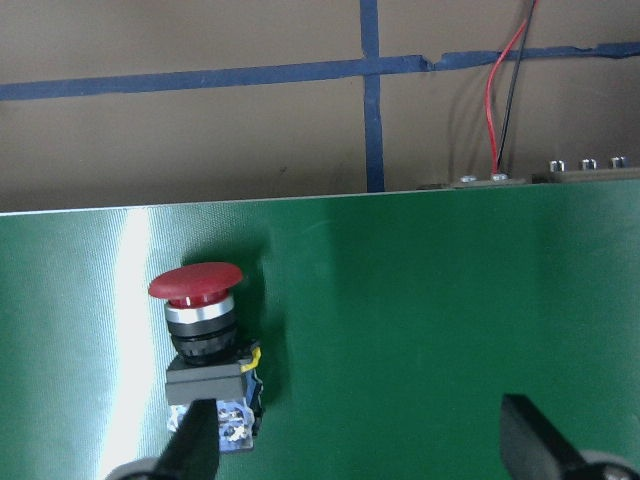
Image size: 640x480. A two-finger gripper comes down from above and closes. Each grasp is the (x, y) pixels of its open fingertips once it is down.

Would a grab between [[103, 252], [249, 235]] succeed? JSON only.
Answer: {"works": false, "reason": "misses"}

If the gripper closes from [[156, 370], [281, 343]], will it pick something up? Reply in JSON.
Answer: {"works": true}

